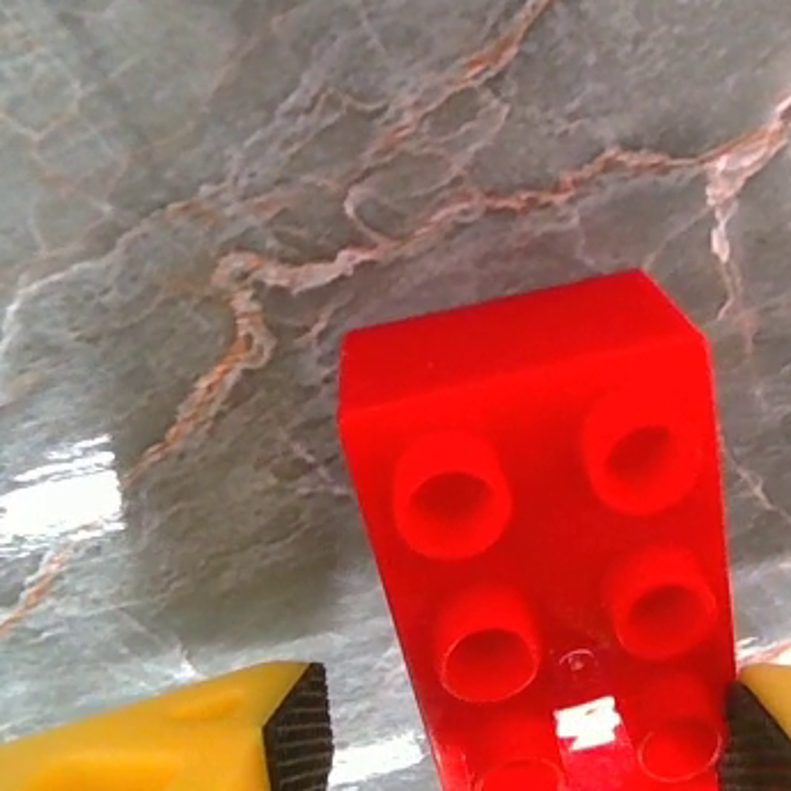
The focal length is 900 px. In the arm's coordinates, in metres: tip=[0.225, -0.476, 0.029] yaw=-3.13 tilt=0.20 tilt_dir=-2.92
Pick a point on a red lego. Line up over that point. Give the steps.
Red lego: pixel (533, 576)
Where the gripper would land: (523, 705)
Gap right in the picture ≈ 0.000 m
Gap up in the picture ≈ 0.021 m
Picture right, in the arm's axes = (cos(yaw), sin(yaw)) = (cos(-3.13), sin(-3.13)) = (-1.000, -0.012)
Picture up, in the arm's axes = (-sin(yaw), cos(yaw)) = (0.012, -1.000)
Move = gap right * picture right + gap up * picture up = 0.000 * (-1.000, -0.012) + 0.021 * (0.012, -1.000) = (0.000, -0.021) m
New position = tip + move = (0.225, -0.476) + (0.000, -0.021) = (0.225, -0.497) m
Length of the move = sqrt(0.000^2 + (-0.021)^2) = 0.021 m
Lined up before the move (within 0.02 m)? 0.021 >= 0.02, so no
